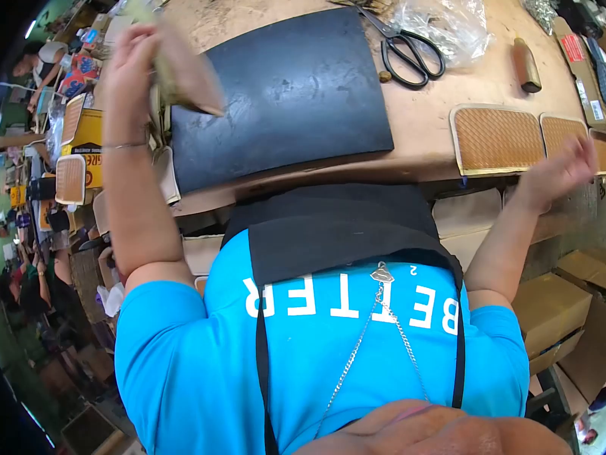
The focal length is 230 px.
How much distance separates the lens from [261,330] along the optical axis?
173mm

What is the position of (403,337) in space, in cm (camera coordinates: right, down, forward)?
(9.0, 10.3, 18.3)

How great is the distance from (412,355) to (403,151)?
0.957 feet

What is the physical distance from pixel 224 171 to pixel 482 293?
0.504 meters

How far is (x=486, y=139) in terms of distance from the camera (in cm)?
28.5

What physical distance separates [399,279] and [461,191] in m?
0.463

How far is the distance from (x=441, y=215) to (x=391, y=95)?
342mm

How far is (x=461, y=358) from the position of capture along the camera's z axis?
15.1 centimetres

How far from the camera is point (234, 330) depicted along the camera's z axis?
0.568 ft

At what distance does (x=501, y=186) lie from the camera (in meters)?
0.460

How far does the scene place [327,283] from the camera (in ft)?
0.672

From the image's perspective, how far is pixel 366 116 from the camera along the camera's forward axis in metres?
0.320

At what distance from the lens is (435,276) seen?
0.691ft

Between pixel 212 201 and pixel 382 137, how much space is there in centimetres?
35.0

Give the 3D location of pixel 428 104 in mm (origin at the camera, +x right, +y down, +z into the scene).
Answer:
(202, -204, 306)

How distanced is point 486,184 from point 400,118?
1.243 feet

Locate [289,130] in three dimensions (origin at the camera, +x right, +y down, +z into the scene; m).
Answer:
(-0.025, -0.155, 0.352)

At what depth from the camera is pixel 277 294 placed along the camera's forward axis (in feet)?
0.649
